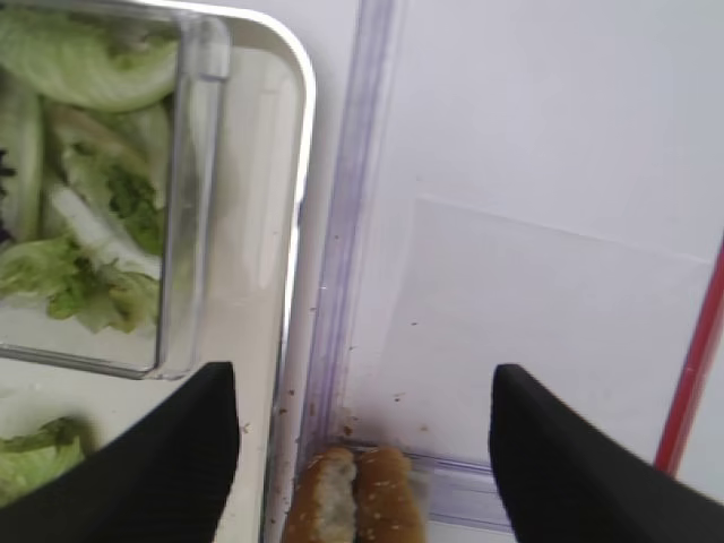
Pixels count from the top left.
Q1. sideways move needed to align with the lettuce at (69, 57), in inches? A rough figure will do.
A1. Close to 4 in left.

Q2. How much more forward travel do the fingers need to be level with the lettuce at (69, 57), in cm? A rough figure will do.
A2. 13 cm from the fingertips.

